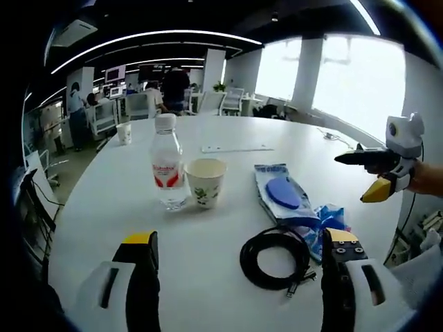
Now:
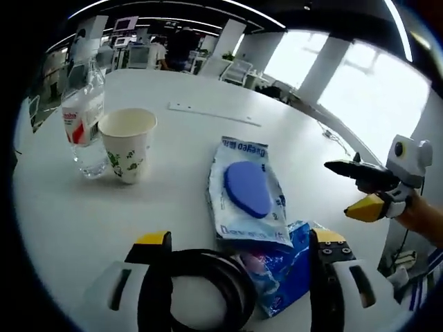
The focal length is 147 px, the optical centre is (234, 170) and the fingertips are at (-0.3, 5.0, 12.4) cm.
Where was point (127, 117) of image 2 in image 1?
[200, 165]
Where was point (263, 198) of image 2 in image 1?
[294, 197]
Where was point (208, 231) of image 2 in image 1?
[269, 222]
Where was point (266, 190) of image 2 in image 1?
[294, 192]
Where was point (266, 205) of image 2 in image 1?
[296, 201]
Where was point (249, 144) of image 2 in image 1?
[274, 166]
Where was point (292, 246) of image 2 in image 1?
[319, 219]
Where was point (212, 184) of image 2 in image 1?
[262, 196]
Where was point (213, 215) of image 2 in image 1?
[270, 212]
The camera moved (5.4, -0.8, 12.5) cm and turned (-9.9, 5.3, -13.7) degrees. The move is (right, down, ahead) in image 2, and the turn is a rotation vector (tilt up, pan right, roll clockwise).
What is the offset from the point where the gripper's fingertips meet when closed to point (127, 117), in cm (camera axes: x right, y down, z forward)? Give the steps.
Same point in image 1: (200, 165)
Lens distortion: too large to triangulate
Estimated depth: about 14.0 cm
Right of the camera: about -13.7 cm
Down from the camera: about -6.7 cm
Offset = (right, down, depth) - fingertips = (-13.7, -6.7, 14.0) - (-0.3, 5.0, 12.4) = (-13.4, -11.7, 1.6) cm
Would closing now pinch that exact spot? no
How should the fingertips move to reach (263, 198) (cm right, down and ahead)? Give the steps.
Same point in image 1: (294, 197)
Lens distortion: too large to triangulate
Estimated depth: about 21.7 cm
Right of the camera: about 4.4 cm
Down from the camera: about 4.3 cm
Offset = (right, down, depth) - fingertips = (4.4, 4.3, 21.7) - (-0.3, 5.0, 12.4) = (4.7, -0.7, 9.3) cm
Would closing now pinch that exact spot? no
